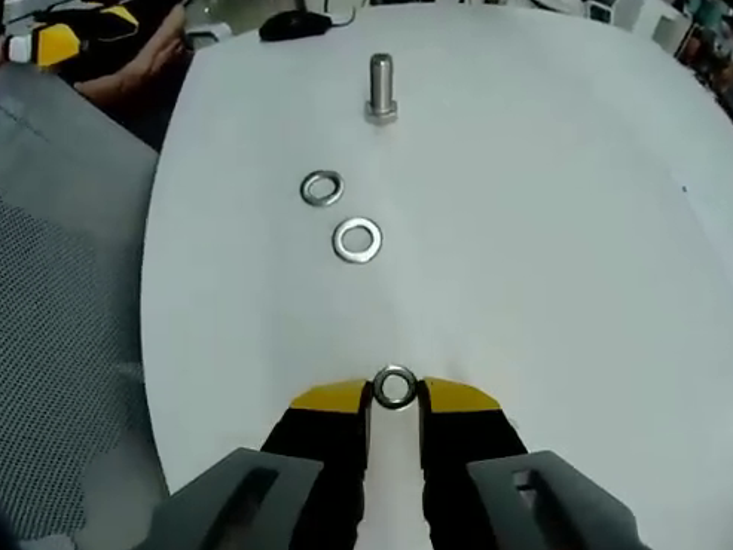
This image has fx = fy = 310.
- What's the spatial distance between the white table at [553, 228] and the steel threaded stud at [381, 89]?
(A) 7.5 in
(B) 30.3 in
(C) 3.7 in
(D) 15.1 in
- A
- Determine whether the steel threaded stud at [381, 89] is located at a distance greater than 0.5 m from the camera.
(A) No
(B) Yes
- A
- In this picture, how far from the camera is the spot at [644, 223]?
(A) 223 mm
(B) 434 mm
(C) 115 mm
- A
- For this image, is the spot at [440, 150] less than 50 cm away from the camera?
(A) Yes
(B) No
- A
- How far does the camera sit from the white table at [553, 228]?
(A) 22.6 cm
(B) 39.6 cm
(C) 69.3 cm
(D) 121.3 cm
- A
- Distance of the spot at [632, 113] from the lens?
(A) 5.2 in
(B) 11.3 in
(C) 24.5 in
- B
